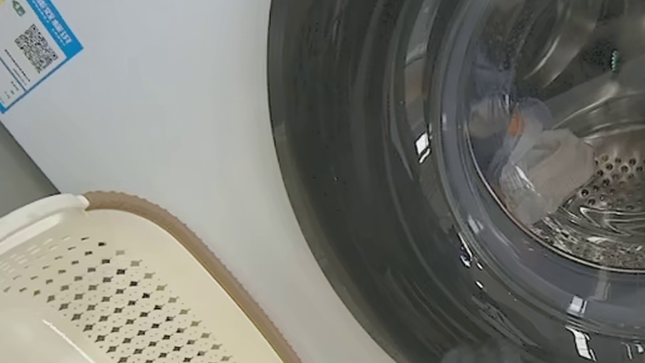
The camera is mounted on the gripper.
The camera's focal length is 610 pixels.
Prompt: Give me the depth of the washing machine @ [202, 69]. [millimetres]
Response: Maybe 418 mm.

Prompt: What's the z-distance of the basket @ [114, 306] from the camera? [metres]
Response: The basket @ [114, 306] sits about 0.490 m away.

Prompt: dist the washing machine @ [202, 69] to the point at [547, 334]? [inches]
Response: It comes to 11.0 in.

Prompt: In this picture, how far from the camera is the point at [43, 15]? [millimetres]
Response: The camera is 449 mm from the point at [43, 15].

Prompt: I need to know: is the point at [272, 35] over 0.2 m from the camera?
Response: yep

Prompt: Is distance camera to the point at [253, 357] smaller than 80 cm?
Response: yep

